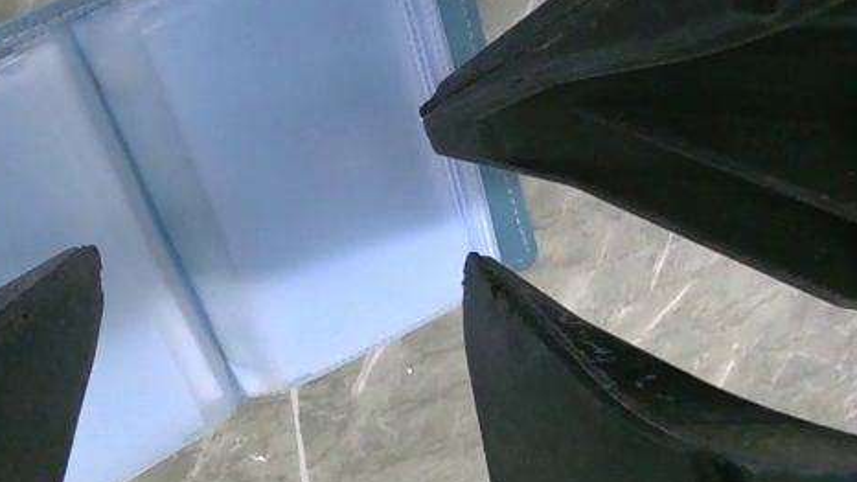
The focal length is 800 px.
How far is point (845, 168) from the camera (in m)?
0.105
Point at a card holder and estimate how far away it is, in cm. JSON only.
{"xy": [175, 124], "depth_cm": 15.8}
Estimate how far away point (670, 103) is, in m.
0.117
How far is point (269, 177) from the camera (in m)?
0.168
